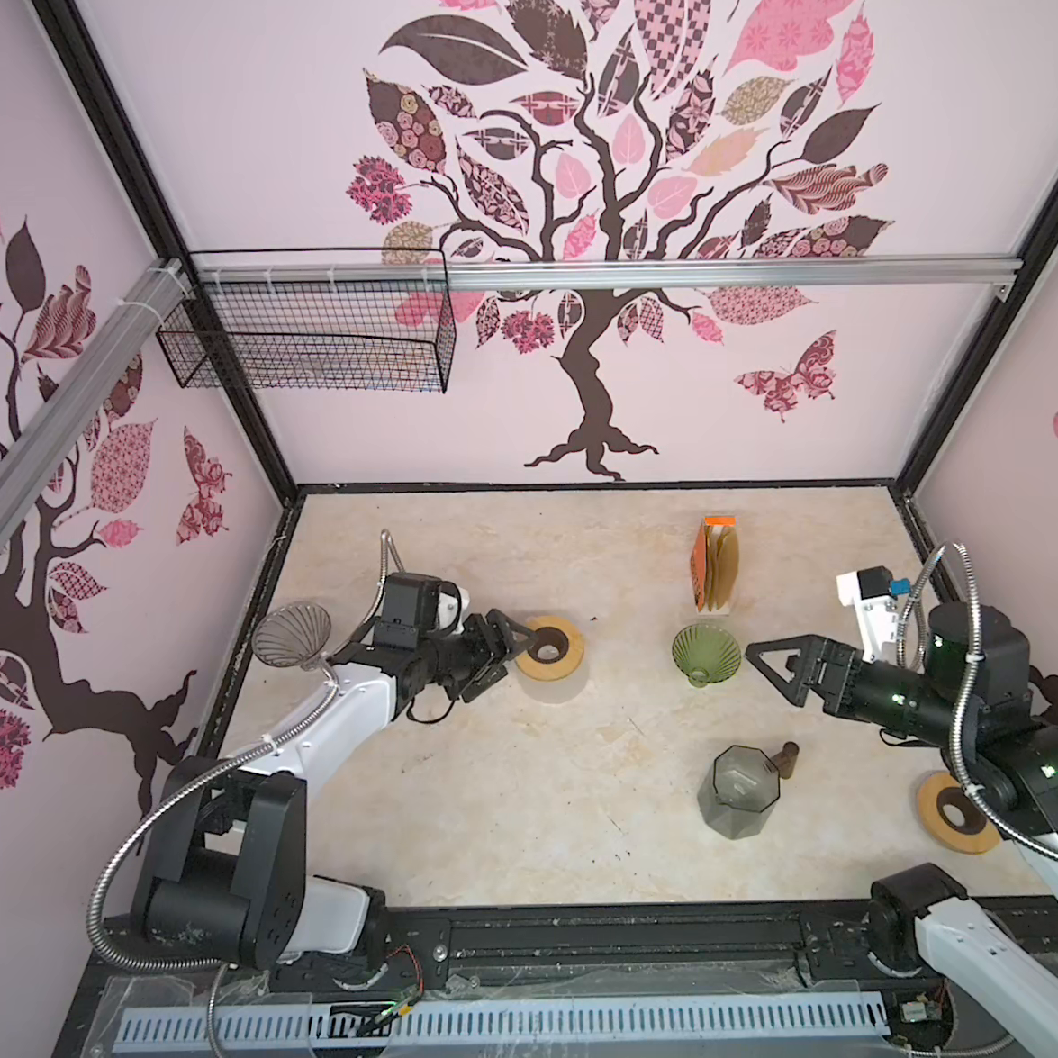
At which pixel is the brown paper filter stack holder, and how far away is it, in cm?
(714, 558), 103.2 cm
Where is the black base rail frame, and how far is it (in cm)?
(634, 952), 76.6 cm
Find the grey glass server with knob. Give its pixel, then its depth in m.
(741, 791), 0.917 m
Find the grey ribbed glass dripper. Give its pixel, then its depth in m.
(287, 637), 0.968 m
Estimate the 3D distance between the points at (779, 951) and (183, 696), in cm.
86.4
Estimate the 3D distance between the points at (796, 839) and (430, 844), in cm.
46.9
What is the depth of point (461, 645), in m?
0.778
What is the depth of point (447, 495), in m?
1.229
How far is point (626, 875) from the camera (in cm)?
81.3
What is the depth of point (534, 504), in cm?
121.5
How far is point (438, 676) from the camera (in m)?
0.761
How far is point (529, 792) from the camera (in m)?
0.877
